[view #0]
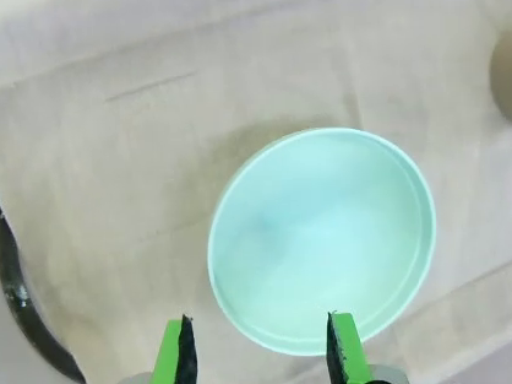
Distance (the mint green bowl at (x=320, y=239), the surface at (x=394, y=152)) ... 2.8 inches
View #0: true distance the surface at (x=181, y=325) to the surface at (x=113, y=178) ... 4.4 inches
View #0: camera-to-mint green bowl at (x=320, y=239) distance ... 9.8 inches
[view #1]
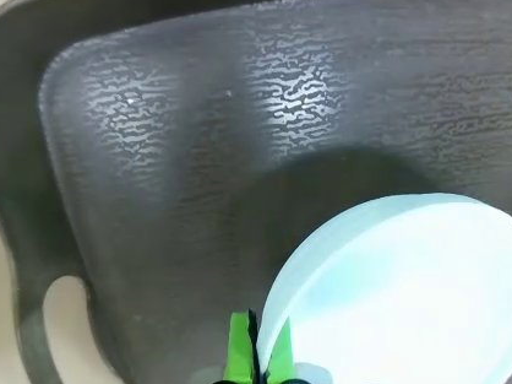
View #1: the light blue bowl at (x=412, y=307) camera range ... 6.6 inches
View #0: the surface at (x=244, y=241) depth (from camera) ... 9.3 inches
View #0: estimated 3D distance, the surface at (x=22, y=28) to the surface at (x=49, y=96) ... 1.5 inches
